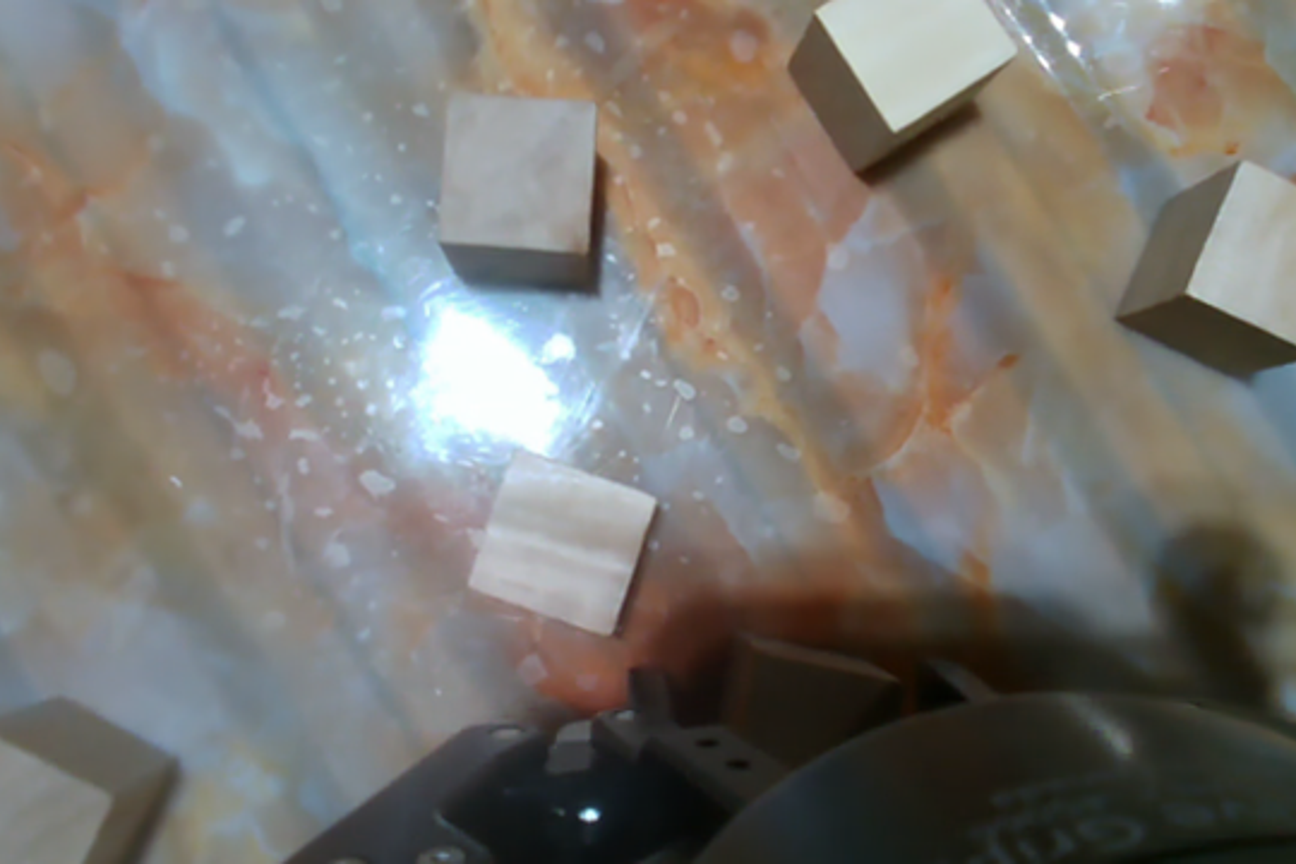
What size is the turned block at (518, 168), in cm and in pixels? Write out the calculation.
Real span ~ 3.9 cm
Endpoints: (514, 283), (521, 98)
Span in pixels = sqrt((521 - 514)**2 + (283 - 98)**2) = 185 px
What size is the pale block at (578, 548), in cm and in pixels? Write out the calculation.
Real span ~ 3.0 cm
Endpoints: (489, 519), (635, 568)
Span in pixels = sqrt((635 - 489)**2 + (568 - 519)**2) = 154 px
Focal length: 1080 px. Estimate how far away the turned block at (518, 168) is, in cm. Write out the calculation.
Distance = focal length * real span / span in pixels = 1080 * 3.9 / 185 = 22.8 cm
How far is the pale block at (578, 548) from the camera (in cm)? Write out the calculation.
Distance = focal length * real span / span in pixels = 1080 * 3.0 / 154 = 21.0 cm
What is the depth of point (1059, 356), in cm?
24.2
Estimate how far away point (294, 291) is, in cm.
23.9
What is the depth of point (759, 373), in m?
0.241
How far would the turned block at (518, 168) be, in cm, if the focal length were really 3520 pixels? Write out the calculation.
Distance = focal length * real span / span in pixels = 3520 * 3.9 / 185 = 74.2 cm
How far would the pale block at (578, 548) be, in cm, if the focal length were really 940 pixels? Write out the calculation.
Distance = focal length * real span / span in pixels = 940 * 3.0 / 154 = 18.3 cm
